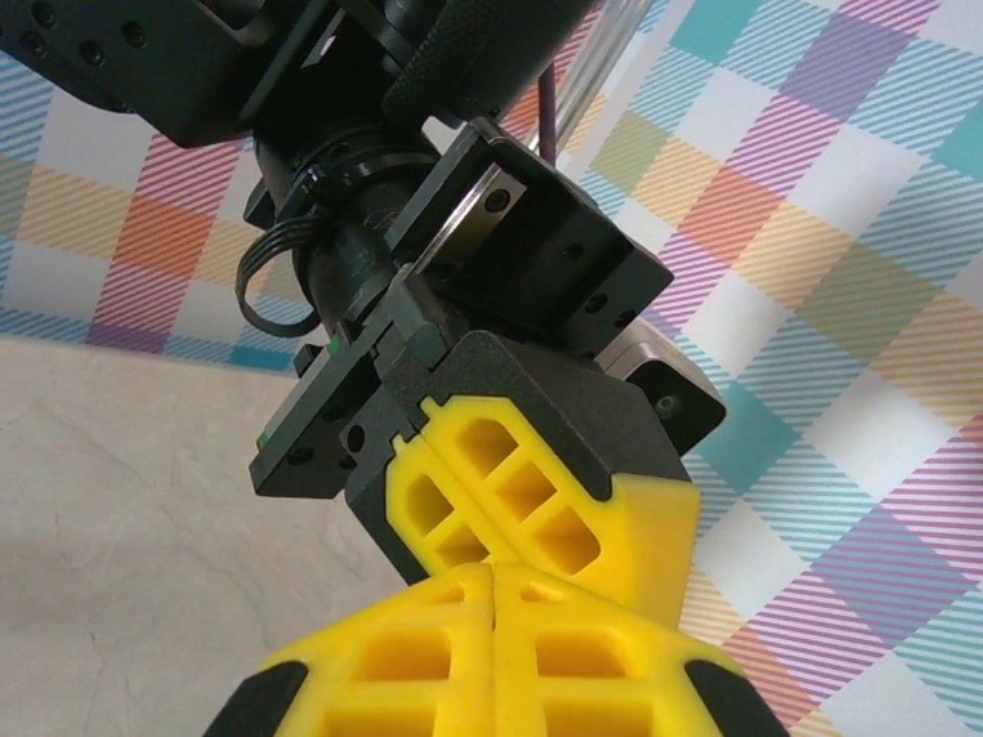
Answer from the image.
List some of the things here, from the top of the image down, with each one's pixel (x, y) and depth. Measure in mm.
- silver metal pole: [610, 36], 801 mm
- colorful checkered fabric: [808, 174], 622 mm

